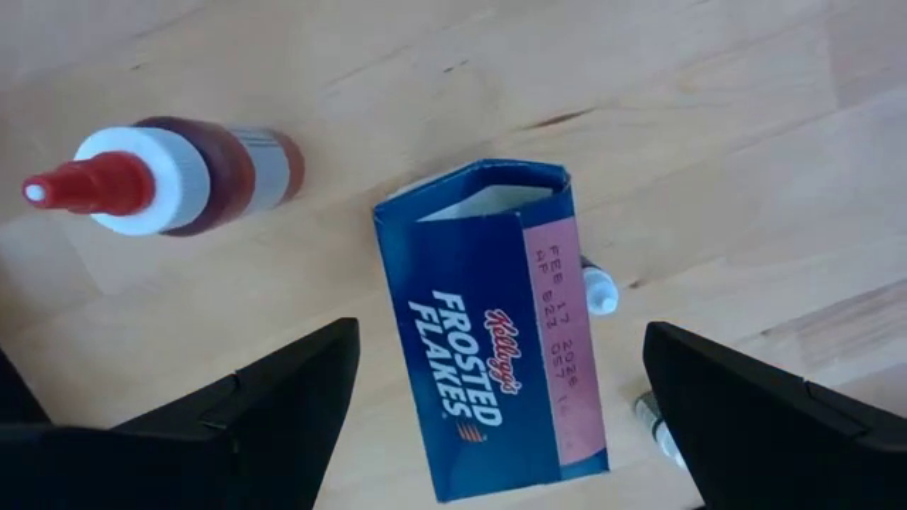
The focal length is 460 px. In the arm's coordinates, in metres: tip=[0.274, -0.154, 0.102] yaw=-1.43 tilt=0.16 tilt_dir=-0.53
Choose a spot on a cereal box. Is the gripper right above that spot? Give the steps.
Cereal box: at (488, 364)
Going straight down, the gripper lands at: (500, 339)
Gap right in the picture ≈ -0.005 m
Gap up in the picture ≈ 0.000 m
Picture right, in the arm's axes = (cos(yaw), sin(yaw)) = (cos(-1.43), sin(-1.43)) = (0.140, -0.990)
Picture up, in the arm's axes = (-sin(yaw), cos(yaw)) = (0.990, 0.140)
Move = gap right · picture right + gap up · picture up = -0.005 · (0.140, -0.990) + 0.000 · (0.990, 0.140) = (-0.001, 0.005) m
Target = tip + move = (0.274, -0.154) + (-0.001, 0.005) = (0.273, -0.149) m
Distance to move = √((-0.001)² + 0.005²) = 0.005 m
Lined up (within 0.02 m)? 0.005 < 0.02, so yes
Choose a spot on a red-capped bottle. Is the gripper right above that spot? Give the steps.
Red-capped bottle: at (162, 176)
Going straight down, the gripper lands at: (500, 339)
Gap right in the picture ≈ -0.081 m
Gap up in the picture ≈ 0.039 m
Picture right, in the arm's axes = (cos(yaw), sin(yaw)) = (cos(-1.43), sin(-1.43)) = (0.140, -0.990)
Picture up, in the arm's axes = (-sin(yaw), cos(yaw)) = (0.990, 0.140)
Move = gap right · picture right + gap up · picture up = -0.081 · (0.140, -0.990) + 0.039 · (0.990, 0.140) = (0.027, 0.086) m
Target = tip + move = (0.274, -0.154) + (0.027, 0.086) = (0.301, -0.068) m
Distance to move = √(0.027² + 0.086²) = 0.090 m
Lined up (within 0.02 m)? 0.090 ≥ 0.02, so no
